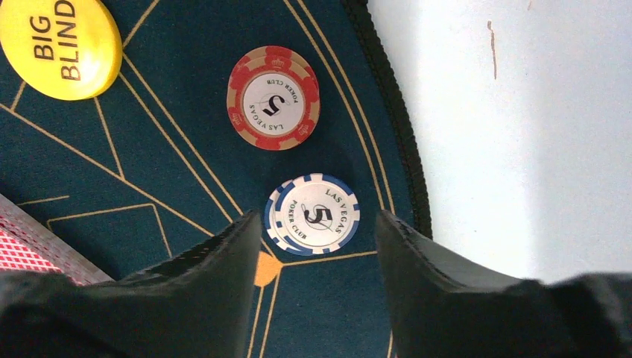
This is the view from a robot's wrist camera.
Q: How far left or right should I steer the arm to line up with the yellow chip at (x=59, y=36)?
A: For the yellow chip at (x=59, y=36): 11.1 cm left.
Q: Say the depth of the round blue-and-white plastic poker chip at (x=317, y=206).
A: 15.0 cm.
Q: Find the depth of the yellow chip at (x=59, y=36).
A: Somewhere near 13.7 cm.
